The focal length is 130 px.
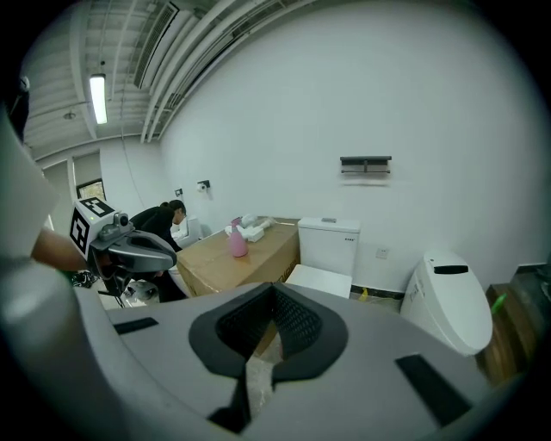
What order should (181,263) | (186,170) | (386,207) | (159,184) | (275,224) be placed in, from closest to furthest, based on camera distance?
(181,263) < (386,207) < (275,224) < (186,170) < (159,184)

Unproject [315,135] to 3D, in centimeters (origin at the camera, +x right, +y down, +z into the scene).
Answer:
(29.2, -58.2, 80.9)

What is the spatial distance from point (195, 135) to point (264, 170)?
1381 millimetres

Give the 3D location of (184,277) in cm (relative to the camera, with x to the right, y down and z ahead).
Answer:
(-53.6, 35.9, 65.0)

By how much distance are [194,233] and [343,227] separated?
2064 millimetres

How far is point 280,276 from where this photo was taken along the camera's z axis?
75.0 cm

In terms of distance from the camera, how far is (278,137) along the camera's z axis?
0.95 meters

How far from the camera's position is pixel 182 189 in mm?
2277

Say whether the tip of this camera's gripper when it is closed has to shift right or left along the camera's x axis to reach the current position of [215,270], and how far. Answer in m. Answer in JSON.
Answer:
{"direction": "left", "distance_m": 0.276}

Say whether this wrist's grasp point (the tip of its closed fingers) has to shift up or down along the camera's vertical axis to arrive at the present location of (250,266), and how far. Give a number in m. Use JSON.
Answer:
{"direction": "down", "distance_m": 0.177}

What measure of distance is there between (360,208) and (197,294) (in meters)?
1.13

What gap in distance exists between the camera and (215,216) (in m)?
1.83

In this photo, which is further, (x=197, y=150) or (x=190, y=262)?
(x=197, y=150)

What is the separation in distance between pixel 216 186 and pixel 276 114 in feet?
3.72

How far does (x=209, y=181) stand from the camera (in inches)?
65.21

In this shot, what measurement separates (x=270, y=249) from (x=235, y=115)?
4.352ft

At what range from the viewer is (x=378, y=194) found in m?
0.71

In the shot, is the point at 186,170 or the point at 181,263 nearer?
the point at 181,263

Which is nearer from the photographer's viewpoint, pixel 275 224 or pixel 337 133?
pixel 337 133

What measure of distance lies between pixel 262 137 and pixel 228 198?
81.9 centimetres

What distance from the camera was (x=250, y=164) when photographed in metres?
1.20

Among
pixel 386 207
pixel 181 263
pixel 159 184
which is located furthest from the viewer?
pixel 159 184

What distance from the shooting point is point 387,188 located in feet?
2.19

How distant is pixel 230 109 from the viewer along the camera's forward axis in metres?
1.10

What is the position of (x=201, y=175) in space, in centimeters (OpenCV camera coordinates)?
(-106.3, -62.7, 172.2)

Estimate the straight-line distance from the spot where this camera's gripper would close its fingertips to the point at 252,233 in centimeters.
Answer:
76.4

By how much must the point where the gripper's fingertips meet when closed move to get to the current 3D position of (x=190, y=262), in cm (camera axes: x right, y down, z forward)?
(-46.8, 20.0, 54.0)
